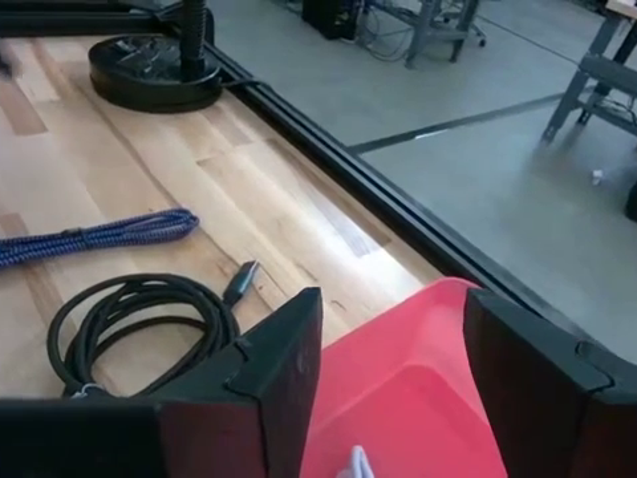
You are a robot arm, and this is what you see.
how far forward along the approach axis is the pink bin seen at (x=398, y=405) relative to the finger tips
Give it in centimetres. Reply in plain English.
About 10.0 cm, forward only.
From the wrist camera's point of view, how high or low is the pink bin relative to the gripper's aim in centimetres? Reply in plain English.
You need 12.1 cm down.
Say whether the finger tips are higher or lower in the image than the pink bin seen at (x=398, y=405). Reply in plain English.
In the image, the finger tips appear higher than the pink bin seen at (x=398, y=405).
